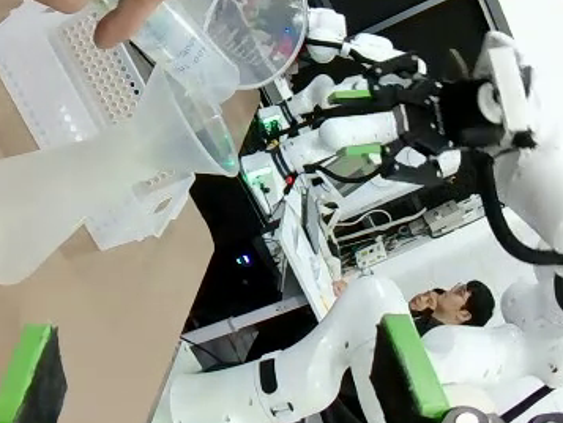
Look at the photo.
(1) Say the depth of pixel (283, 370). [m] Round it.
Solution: About 0.82 m
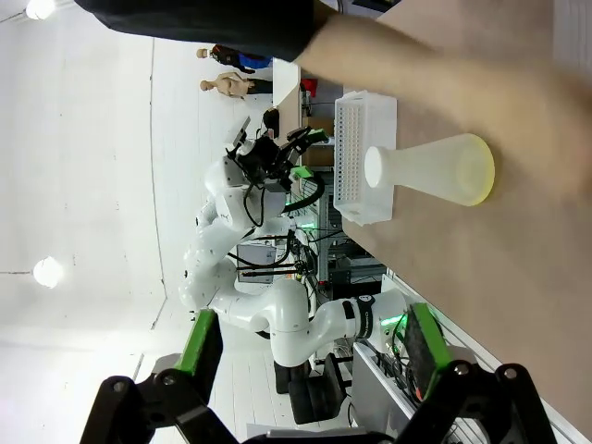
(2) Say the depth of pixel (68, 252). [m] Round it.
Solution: About 4.64 m
